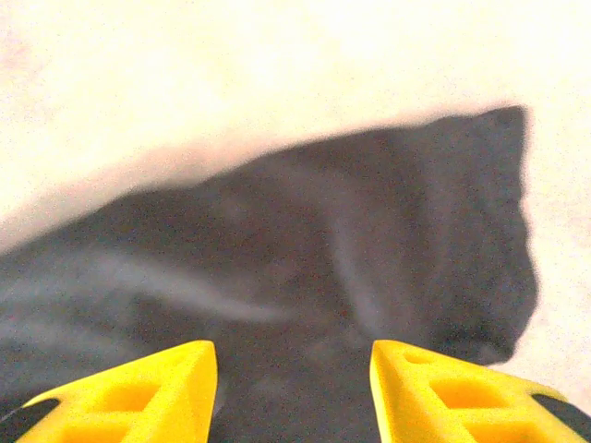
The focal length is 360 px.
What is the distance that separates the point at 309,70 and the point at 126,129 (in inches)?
4.05

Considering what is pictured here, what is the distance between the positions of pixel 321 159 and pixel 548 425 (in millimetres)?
172

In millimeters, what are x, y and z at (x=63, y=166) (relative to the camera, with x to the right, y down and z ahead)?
(-110, -27, 174)

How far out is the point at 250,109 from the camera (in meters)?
0.196

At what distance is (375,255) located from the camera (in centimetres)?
23.2

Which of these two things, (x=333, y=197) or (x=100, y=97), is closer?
(x=100, y=97)

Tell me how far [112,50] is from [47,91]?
3.6 centimetres

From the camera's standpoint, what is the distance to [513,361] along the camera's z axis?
0.283 meters

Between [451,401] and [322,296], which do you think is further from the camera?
[322,296]

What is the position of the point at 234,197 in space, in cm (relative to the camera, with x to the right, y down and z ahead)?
(-3.1, -1.4, 19.9)

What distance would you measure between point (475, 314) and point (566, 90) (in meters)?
0.174

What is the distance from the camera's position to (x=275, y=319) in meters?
0.217

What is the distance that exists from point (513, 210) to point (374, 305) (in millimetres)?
126

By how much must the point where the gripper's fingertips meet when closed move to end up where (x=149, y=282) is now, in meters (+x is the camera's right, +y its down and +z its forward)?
(-0.075, -0.003, 0.098)

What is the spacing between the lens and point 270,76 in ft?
0.643

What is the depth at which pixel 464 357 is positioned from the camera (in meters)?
0.265

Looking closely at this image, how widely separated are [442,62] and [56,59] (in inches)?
8.42

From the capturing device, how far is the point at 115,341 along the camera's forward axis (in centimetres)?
19.0

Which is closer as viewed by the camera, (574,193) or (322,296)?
(322,296)

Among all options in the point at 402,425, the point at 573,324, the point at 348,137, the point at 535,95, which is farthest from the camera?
the point at 573,324

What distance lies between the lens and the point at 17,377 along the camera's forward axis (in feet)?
0.572

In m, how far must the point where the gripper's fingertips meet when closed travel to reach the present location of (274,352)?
0.134

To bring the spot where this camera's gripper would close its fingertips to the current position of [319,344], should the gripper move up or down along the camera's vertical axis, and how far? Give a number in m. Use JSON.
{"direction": "down", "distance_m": 0.042}

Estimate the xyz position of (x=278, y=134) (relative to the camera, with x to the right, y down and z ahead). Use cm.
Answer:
(-0.7, -4.9, 20.2)

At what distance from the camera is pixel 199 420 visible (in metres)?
0.079

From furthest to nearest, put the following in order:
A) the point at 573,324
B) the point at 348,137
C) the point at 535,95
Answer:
1. the point at 573,324
2. the point at 535,95
3. the point at 348,137

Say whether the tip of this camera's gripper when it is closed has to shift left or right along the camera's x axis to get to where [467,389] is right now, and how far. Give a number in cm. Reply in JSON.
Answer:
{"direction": "right", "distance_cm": 3.4}
